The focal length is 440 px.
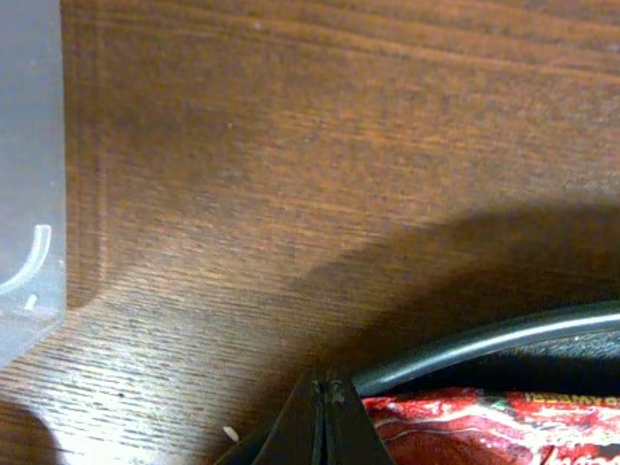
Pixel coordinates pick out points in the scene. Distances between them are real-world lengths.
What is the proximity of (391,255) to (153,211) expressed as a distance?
7.8 centimetres

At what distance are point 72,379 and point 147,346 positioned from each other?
0.034 metres

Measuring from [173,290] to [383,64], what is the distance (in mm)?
97

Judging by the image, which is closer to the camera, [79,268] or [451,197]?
[451,197]

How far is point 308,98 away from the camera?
128mm

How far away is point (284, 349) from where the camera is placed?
0.474ft

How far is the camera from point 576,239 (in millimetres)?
123

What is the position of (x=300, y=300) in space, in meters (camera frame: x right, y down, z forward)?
(-0.003, 0.022, 0.140)

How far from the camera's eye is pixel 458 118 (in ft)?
0.401

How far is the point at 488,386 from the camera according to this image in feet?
0.426

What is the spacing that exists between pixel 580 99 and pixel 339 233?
7.7 centimetres

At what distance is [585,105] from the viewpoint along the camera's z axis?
0.380 feet

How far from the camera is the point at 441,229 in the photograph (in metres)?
0.129

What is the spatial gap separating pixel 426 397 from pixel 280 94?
98mm

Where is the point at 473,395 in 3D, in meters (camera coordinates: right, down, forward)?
(0.047, 0.047, 0.122)

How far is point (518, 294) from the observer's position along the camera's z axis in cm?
12.8

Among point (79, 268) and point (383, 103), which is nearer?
point (383, 103)

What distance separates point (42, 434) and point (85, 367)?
3.6 cm

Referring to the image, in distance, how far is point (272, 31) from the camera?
126mm

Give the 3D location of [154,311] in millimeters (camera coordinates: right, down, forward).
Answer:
(-53, 27, 150)
